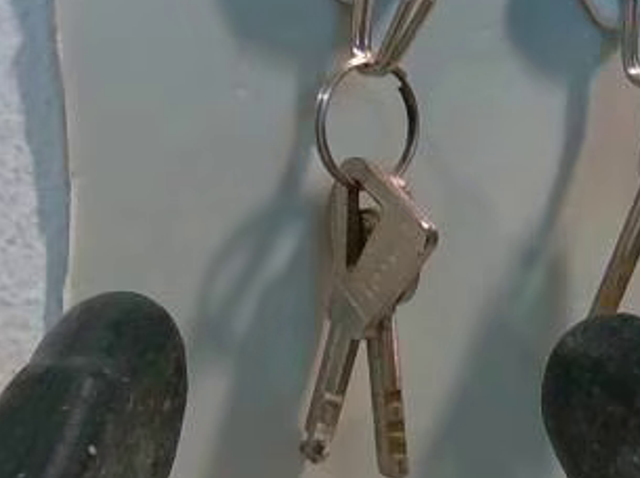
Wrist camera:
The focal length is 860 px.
farther one between pixel (429, 378) and pixel (296, 59):
pixel (429, 378)
estimated depth of pixel (80, 472):
6.6 cm
point-to-point distance pixel (473, 13)–pixel (292, 346):
7.2 cm
deeper object, pixel (93, 11) vs pixel (473, 13):
pixel (473, 13)
